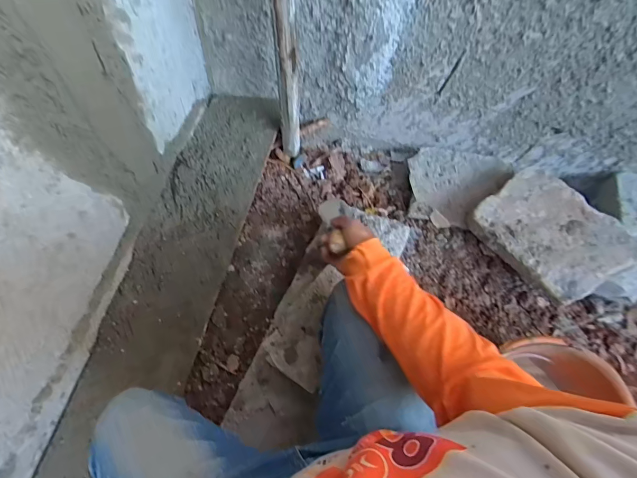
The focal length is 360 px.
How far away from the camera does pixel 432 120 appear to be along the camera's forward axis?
39.09 inches

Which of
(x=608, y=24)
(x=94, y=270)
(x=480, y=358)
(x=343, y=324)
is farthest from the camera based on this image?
(x=94, y=270)

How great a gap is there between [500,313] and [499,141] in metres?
0.450

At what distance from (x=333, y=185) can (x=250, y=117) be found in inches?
12.69

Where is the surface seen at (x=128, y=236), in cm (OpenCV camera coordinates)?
(-48.5, -0.6, 86.1)

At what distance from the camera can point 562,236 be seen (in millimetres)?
867

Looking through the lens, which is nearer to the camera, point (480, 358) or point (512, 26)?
point (480, 358)

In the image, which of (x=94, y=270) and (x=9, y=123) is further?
(x=94, y=270)

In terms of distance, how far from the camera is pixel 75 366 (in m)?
0.781

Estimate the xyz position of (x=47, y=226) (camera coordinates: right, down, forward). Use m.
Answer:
(-0.484, -0.022, 0.587)

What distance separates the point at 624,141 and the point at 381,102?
559mm

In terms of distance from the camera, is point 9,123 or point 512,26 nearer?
point 9,123

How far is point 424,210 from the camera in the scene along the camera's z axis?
1000 millimetres

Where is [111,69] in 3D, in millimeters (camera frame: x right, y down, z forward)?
(-381, -312, 617)

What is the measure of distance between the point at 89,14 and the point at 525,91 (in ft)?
2.893

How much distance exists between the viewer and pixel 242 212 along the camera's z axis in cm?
93.6

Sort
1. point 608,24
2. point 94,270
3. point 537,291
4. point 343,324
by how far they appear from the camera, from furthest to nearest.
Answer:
point 537,291 > point 94,270 > point 608,24 > point 343,324

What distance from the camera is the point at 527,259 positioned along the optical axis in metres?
0.864

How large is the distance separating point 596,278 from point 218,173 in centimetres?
91.1

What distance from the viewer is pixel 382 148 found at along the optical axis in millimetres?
1135

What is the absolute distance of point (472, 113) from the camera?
941 millimetres

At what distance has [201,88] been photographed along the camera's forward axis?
105.9 centimetres

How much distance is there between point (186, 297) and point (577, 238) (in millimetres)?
896
